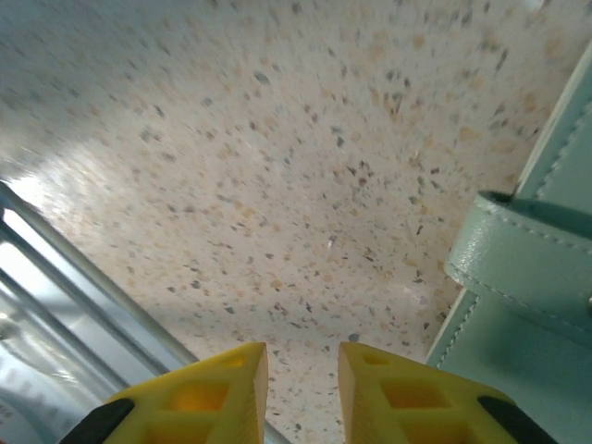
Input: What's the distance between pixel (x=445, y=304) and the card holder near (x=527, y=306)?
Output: 3.2 cm
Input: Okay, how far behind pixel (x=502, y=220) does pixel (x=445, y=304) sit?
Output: 3.2 cm
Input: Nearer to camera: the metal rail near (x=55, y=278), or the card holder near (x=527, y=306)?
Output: the card holder
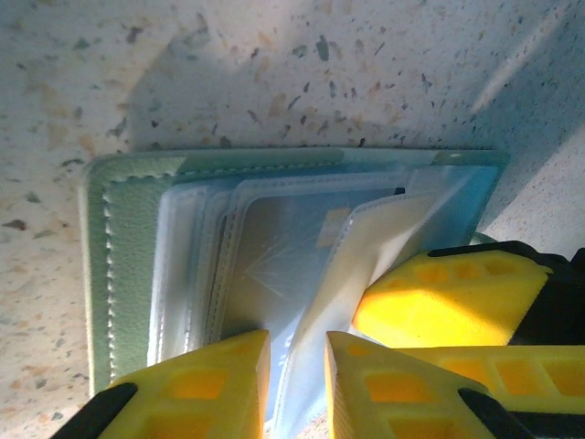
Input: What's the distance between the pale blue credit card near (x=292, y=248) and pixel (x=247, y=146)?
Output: 2.9 cm
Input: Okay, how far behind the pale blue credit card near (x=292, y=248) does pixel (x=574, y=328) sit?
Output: 3.1 cm
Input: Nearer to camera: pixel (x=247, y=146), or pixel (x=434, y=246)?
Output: pixel (x=247, y=146)
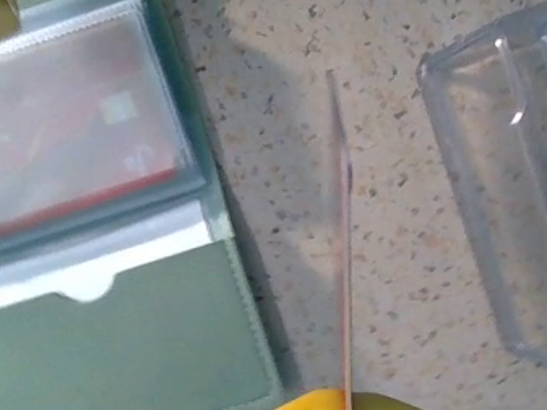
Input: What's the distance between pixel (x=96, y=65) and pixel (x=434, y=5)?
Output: 11.1 cm
